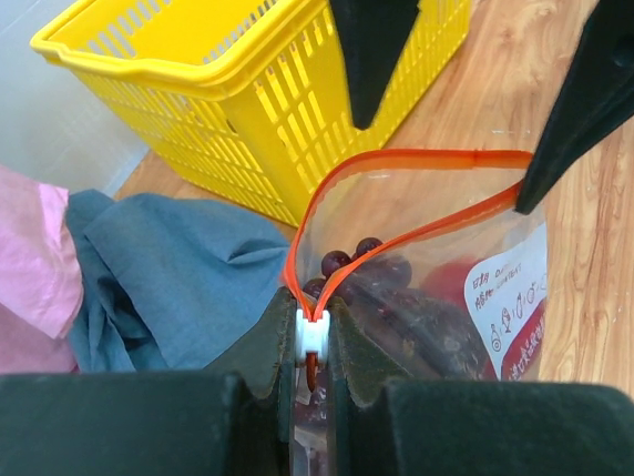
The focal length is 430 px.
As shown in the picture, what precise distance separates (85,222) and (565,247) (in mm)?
457

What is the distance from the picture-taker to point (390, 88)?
0.484 meters

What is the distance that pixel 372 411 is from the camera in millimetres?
35

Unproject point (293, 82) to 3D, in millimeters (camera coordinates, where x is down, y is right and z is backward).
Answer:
(-125, -19, -352)

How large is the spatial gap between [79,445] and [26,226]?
1.018ft

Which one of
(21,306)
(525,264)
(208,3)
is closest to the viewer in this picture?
(525,264)

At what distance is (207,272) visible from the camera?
0.443 m

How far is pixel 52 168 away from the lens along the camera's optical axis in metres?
0.606

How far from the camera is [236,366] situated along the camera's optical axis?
8.2 cm

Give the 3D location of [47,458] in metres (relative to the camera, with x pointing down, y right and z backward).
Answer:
(0.016, -0.019, -0.030)

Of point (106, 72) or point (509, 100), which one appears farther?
point (509, 100)

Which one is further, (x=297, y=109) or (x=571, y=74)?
(x=297, y=109)

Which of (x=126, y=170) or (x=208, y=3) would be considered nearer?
(x=208, y=3)

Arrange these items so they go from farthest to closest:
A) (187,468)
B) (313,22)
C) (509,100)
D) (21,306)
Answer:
(509,100)
(313,22)
(21,306)
(187,468)

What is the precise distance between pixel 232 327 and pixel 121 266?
0.120 meters

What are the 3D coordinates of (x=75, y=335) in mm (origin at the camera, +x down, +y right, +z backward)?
(89, -220, -388)

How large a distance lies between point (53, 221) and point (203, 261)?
0.157 metres

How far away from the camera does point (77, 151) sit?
24.91 inches

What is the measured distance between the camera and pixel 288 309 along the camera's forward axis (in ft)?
0.396

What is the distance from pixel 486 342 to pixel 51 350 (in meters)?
0.367

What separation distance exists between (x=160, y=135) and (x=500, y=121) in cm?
38.9

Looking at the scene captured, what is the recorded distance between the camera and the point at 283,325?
0.107m

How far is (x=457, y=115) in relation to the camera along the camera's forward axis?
53.2 centimetres
